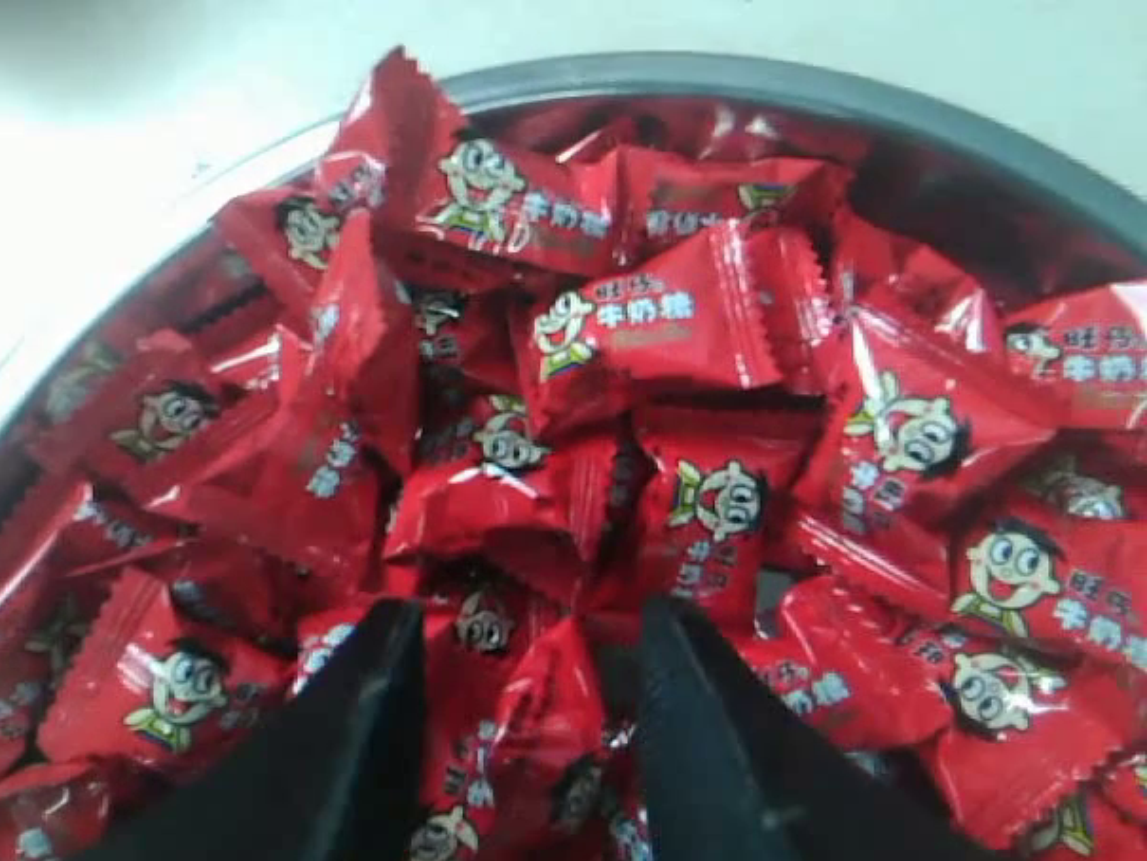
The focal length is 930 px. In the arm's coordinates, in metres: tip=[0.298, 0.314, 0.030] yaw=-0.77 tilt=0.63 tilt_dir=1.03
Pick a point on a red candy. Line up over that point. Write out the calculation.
Red candy: pixel (677, 323)
Going straight down, the gripper lands at: (554, 663)
Error right in the image ~ 0.020 m
Error up in the image ~ 0.050 m
Image right, in the arm's axes = (cos(yaw), sin(yaw)) = (cos(-0.77), sin(-0.77)) = (0.718, -0.696)
Image up, in the arm's axes = (-sin(yaw), cos(yaw)) = (0.696, 0.718)
Move = error right * image right + error up * image up = 0.020 * (0.718, -0.696) + 0.050 * (0.696, 0.718) = (0.049, 0.022) m
Goal = tip + move = (0.298, 0.314) + (0.049, 0.022) = (0.347, 0.336) m
Length of the move = sqrt(0.049**2 + 0.022**2) = 0.054 m
Lined up to begin with (within 0.02 m)? 0.054 >= 0.02, so no
